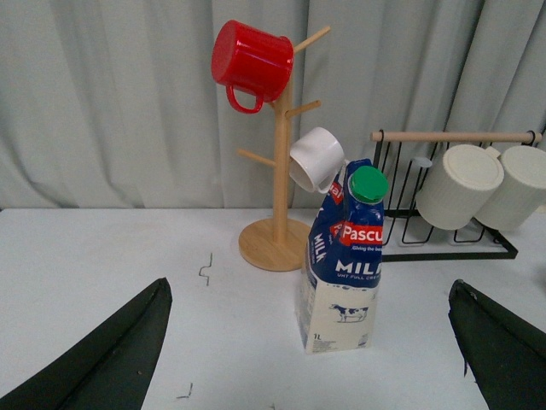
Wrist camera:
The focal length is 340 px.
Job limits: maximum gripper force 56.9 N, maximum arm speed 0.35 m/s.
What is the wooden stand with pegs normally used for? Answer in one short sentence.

It is used for hanging mugs by their handles.

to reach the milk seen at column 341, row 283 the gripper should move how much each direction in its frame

5.3 cm to the right / 14.1 cm down / 15.5 cm forward.

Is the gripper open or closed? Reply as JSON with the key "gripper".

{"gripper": "open"}

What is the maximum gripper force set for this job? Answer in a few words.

56.9 N

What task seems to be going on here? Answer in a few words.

Handling mugs and a wooden stand

